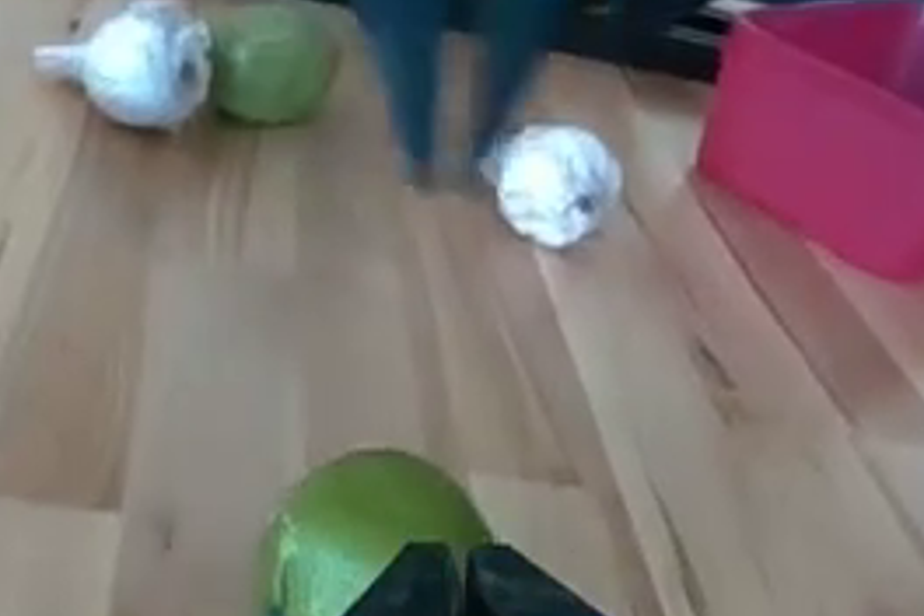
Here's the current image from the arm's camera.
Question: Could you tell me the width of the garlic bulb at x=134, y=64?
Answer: Approximately 4.7 centimetres.

